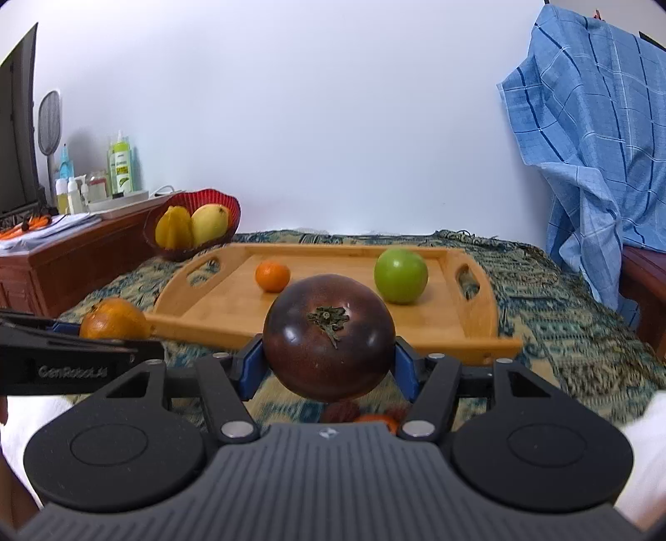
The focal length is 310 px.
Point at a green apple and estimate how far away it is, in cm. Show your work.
Pixel: (401, 271)
Opposite edges: (401, 248), (401, 304)
Size in pixels = 304 - 248 = 56 px
Actual size ≈ 5.9 cm
Distance from the camera = focal length × actual size / size in pixels = 310 × 5.9 / 56 = 32.7 cm
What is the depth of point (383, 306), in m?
0.133
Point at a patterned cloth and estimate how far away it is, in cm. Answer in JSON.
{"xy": [579, 346], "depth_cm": 23.8}
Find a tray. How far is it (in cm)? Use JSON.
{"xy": [223, 311], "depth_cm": 33.1}
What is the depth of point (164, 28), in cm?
64.5
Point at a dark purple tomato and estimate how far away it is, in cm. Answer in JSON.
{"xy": [329, 333], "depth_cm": 11.6}
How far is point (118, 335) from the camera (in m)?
0.153
